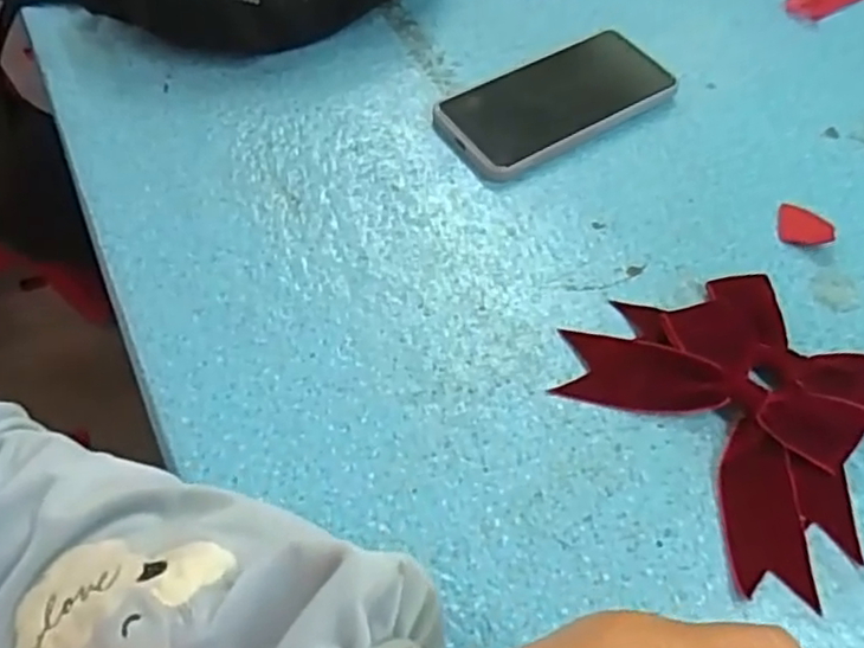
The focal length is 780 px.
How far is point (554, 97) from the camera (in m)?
0.536
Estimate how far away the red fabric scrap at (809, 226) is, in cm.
49.1
